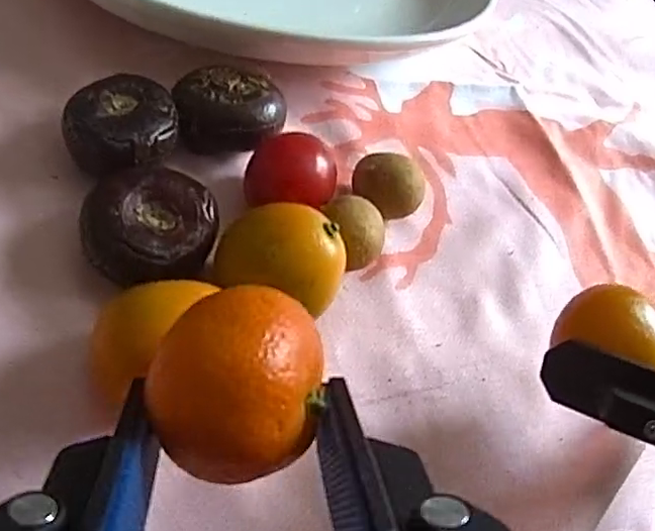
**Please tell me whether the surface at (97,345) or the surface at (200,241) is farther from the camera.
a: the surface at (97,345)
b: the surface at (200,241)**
b

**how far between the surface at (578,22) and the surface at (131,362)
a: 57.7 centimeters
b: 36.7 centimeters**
b

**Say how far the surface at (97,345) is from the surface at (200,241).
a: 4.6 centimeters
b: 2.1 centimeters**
a

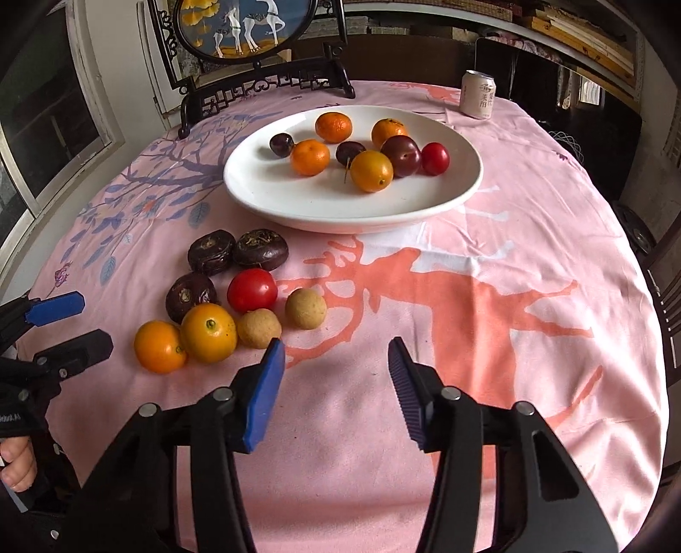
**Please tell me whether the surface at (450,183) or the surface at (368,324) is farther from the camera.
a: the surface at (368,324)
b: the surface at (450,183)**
b

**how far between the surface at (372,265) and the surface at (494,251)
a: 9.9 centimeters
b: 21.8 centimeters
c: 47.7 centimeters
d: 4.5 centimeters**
a

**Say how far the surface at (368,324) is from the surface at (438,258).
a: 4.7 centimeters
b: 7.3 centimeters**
b

